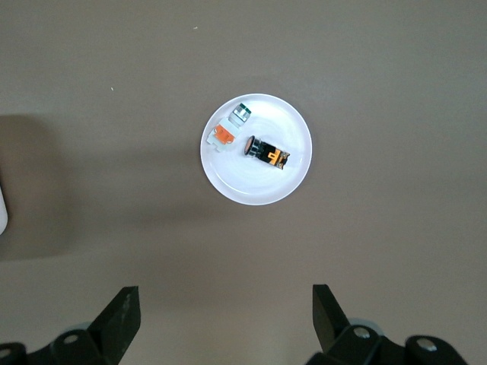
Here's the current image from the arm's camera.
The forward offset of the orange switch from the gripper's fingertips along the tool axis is 12.5in.
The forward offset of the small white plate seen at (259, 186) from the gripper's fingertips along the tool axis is 14.0in.
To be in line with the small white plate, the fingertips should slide 1.5in to the right.
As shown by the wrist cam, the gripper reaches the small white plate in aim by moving up.
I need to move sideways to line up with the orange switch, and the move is 1.9in to the right.
